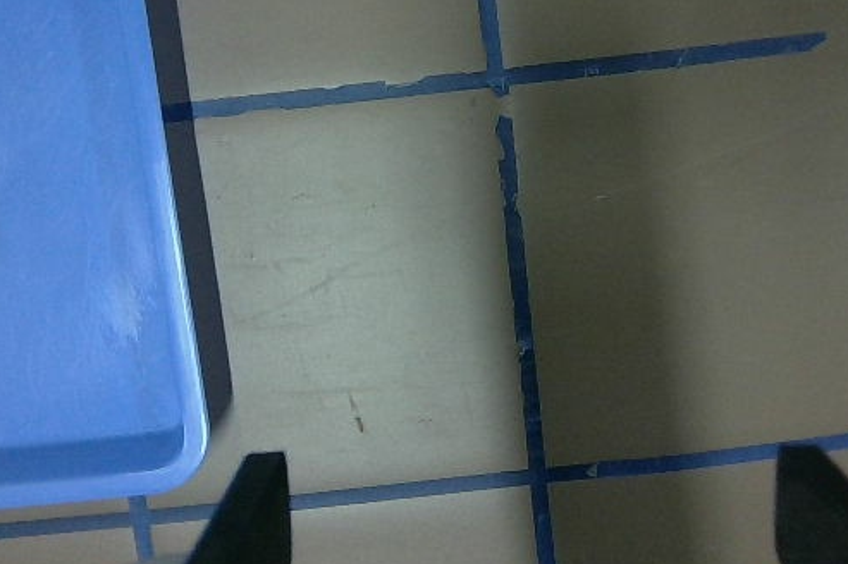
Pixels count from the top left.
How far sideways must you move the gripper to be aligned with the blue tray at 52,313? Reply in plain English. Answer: It comes to 251 mm left.
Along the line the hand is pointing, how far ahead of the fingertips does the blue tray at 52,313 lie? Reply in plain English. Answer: Close to 292 mm.
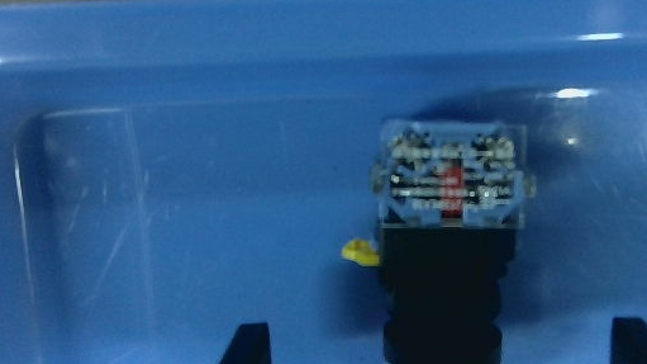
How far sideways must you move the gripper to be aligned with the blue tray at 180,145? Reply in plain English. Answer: It comes to 68 mm left.
